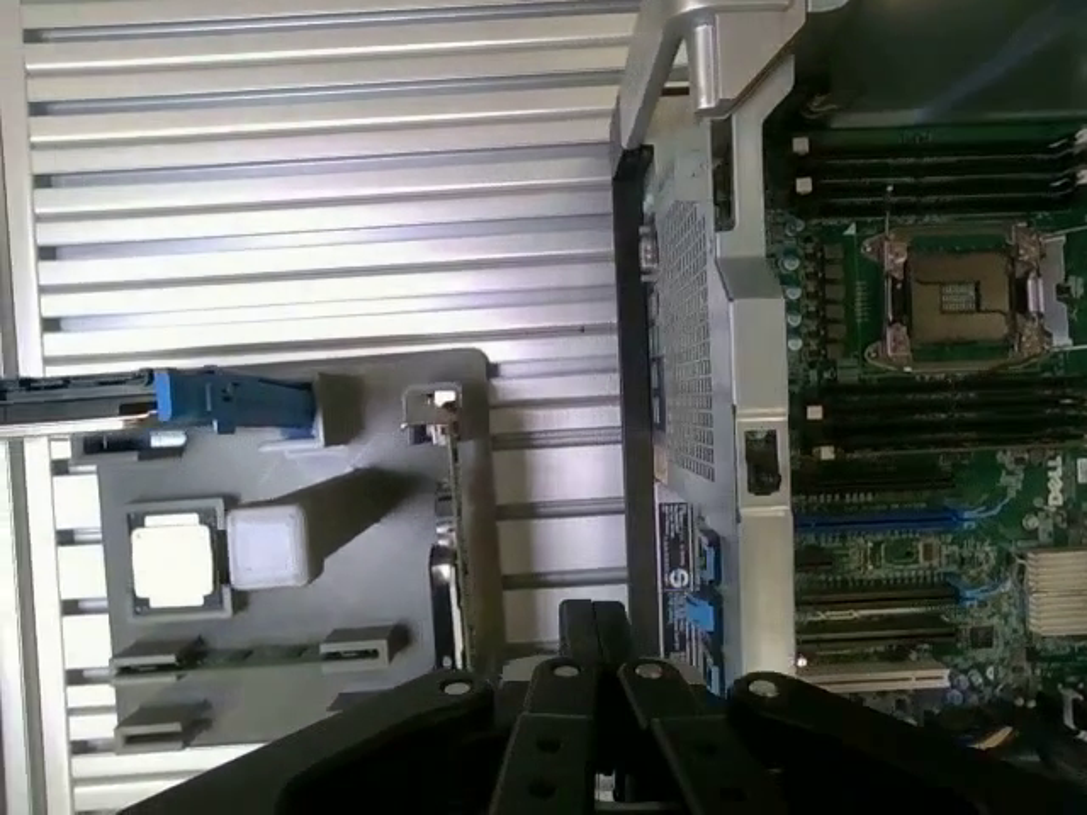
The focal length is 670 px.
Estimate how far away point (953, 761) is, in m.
0.08
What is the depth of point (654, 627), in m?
0.36
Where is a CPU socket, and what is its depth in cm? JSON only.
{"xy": [963, 309], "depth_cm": 34.8}
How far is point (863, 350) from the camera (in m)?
0.35
